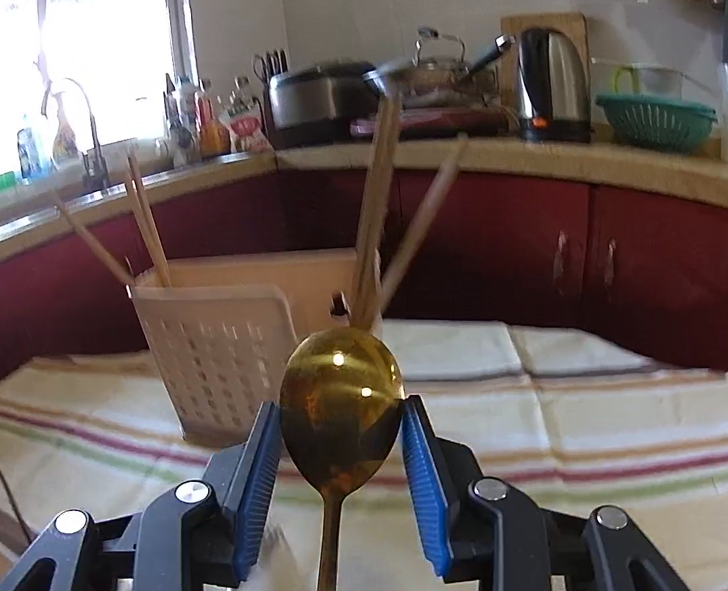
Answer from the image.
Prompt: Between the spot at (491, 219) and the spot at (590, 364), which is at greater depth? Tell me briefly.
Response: The spot at (491, 219).

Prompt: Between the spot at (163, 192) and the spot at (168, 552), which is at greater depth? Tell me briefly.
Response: The spot at (163, 192).

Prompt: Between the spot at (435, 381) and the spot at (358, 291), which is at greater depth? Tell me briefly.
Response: The spot at (435, 381).

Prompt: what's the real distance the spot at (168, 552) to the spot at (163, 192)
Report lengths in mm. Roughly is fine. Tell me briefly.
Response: Around 843mm, point to point.

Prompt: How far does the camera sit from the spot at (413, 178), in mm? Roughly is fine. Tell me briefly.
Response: Roughly 741mm from the viewpoint.

